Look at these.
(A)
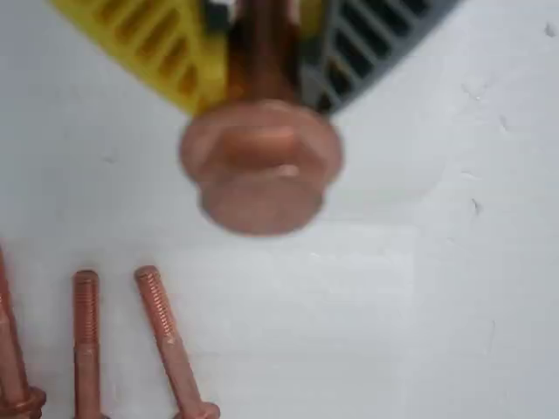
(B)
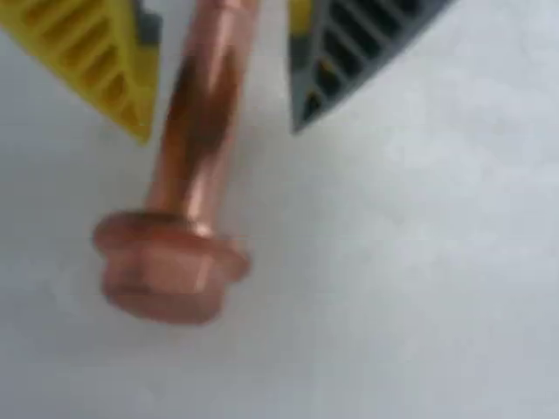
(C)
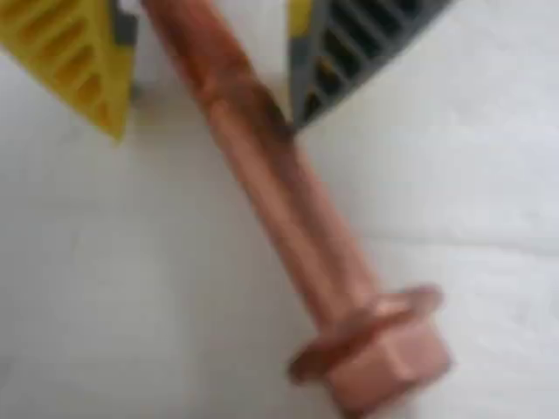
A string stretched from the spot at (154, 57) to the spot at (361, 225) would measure 9 cm.
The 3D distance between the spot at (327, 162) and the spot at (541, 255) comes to 8 cm.
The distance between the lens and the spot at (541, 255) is 13 cm.
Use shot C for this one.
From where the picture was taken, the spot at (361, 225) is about 13 cm away.
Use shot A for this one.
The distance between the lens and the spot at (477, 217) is 20 cm.
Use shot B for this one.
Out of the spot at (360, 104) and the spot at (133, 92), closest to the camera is the spot at (133, 92).
